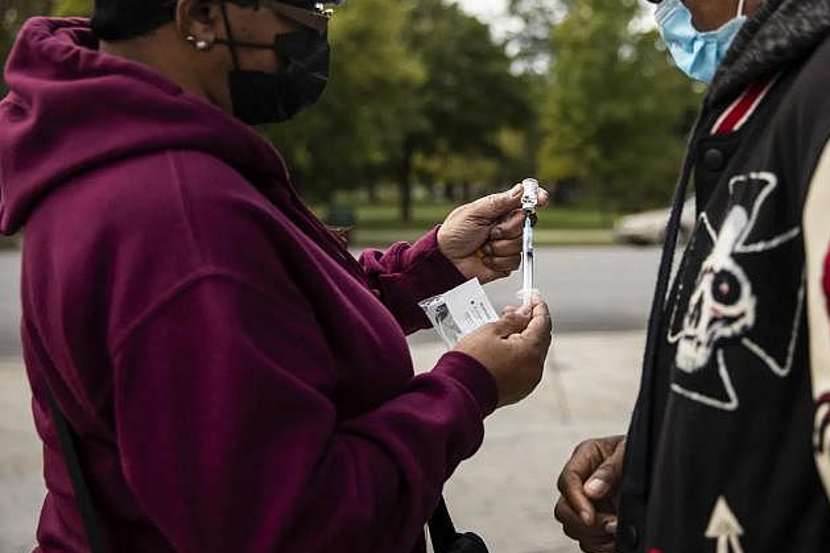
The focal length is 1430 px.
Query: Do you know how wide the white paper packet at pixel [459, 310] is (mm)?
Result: 58
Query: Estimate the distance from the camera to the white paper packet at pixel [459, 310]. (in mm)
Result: 1312
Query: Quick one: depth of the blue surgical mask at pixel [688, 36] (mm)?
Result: 1165
